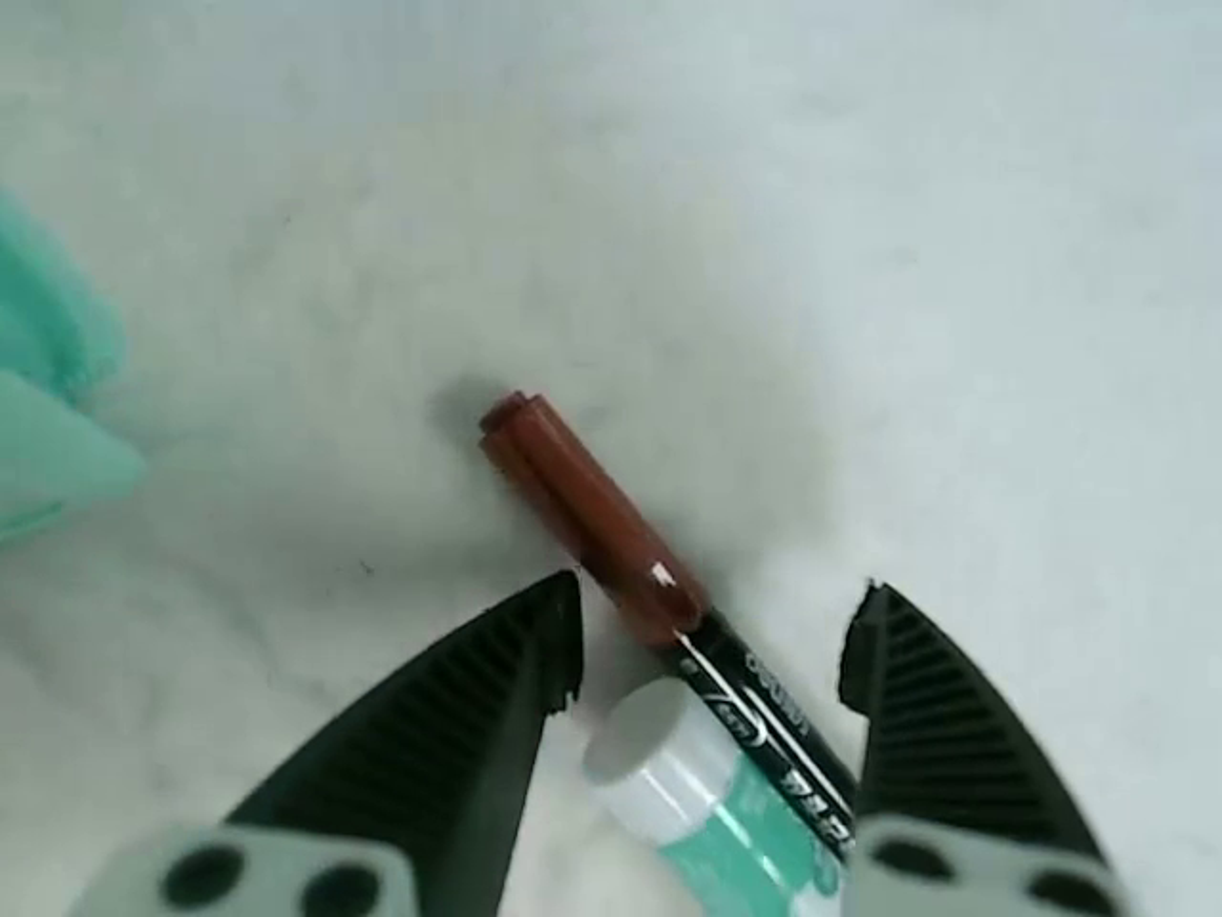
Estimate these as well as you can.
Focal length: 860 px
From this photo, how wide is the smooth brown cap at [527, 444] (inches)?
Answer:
About 0.5 in.
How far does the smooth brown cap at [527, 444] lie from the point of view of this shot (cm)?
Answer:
I'd say 13.4 cm.
